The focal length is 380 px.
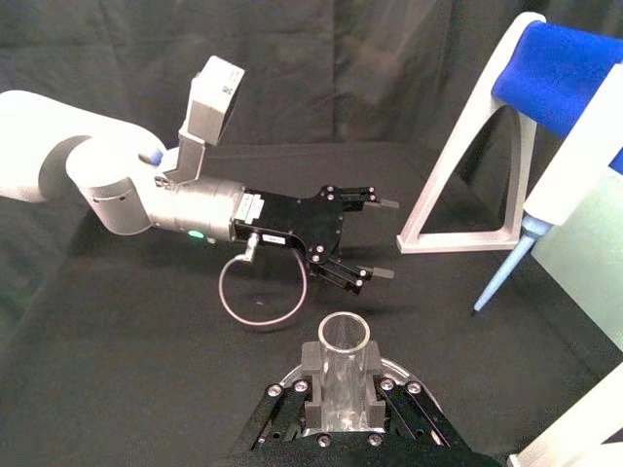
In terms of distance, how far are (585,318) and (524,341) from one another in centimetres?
8.7

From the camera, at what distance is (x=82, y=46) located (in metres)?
0.637

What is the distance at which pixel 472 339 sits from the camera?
1.308ft

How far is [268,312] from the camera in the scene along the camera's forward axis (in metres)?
0.408

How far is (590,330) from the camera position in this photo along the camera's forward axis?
1.344ft

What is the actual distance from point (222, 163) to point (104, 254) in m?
0.277

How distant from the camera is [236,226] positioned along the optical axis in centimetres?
34.5

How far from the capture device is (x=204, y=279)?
0.446 m

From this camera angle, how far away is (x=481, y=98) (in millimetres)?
388

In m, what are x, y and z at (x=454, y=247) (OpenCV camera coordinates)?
(0.188, 0.018, 0.503)

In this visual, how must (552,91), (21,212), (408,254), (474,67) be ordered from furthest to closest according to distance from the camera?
(21,212), (474,67), (408,254), (552,91)

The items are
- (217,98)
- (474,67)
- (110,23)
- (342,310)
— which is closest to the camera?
(217,98)

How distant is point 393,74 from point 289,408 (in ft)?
2.231

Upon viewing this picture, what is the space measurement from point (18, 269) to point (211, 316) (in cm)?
73.8

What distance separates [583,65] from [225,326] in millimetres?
382

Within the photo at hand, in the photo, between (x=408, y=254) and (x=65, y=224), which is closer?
(x=408, y=254)

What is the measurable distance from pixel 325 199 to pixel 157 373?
22.2 cm

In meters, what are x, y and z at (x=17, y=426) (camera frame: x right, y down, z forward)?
(-0.236, 0.155, 0.306)

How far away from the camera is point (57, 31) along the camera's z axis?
0.622m

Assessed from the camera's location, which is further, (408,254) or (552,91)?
(408,254)

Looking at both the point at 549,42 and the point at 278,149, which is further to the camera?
the point at 278,149

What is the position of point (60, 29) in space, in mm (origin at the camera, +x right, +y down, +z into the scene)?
(-408, -335, 621)

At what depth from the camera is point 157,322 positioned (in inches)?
15.49
